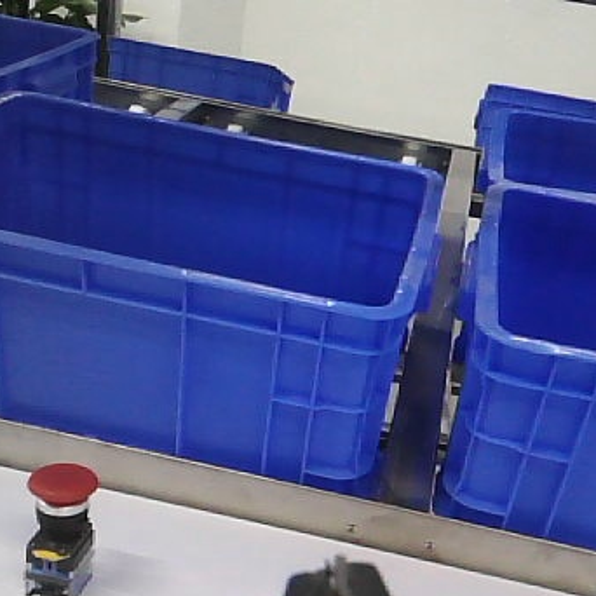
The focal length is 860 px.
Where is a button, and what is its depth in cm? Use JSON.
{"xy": [60, 525], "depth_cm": 49.4}
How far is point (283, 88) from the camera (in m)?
2.108
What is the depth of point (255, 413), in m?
0.595
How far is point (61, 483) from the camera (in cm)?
49.1
